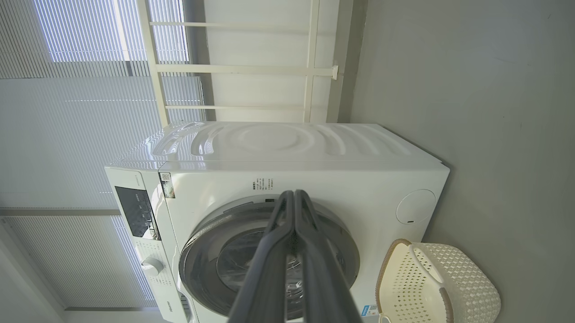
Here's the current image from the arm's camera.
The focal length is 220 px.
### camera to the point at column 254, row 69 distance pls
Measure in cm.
Its depth is about 111.6 cm.

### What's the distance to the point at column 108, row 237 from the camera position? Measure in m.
1.441 m.

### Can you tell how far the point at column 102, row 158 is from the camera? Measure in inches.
Close to 49.4 in.

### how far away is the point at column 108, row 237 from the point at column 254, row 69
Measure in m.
Roughly 1.463 m.

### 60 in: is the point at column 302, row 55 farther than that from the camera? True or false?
false

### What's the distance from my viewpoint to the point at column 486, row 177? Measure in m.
Its depth is about 0.444 m.

